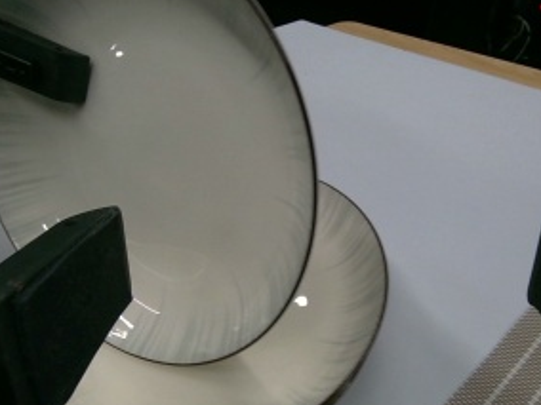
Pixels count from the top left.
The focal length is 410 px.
Q: Find the distance between the point at [437, 18] and the camera.
A: 130.3 cm
Q: From the camera's point of view, is the point at [479, 101] or the point at [208, 379] farther away?
A: the point at [479, 101]
Q: What distance separates the point at [204, 326] from the camera?
A: 17.3 cm
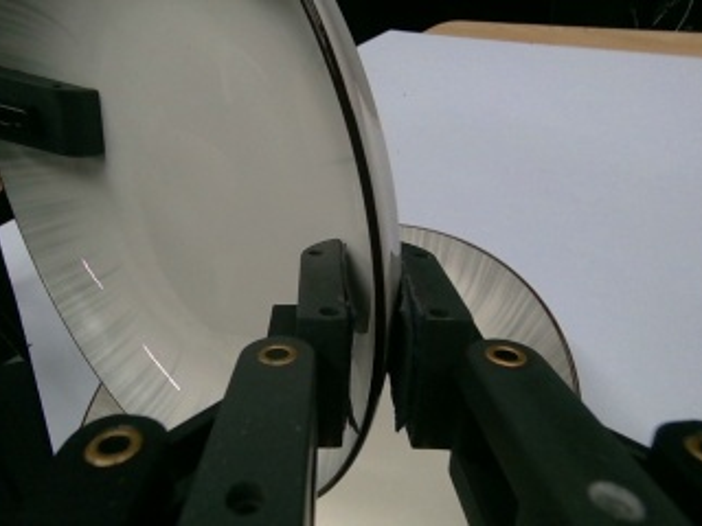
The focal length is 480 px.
Q: Find the distance between the point at [259, 275] and the camera.
A: 13.7 cm
Q: From the camera's point of view, is the point at [231, 386] or the point at [154, 334] farther away?
A: the point at [154, 334]
Q: What distance separates the point at [308, 389] from the camera?
A: 6.1 cm
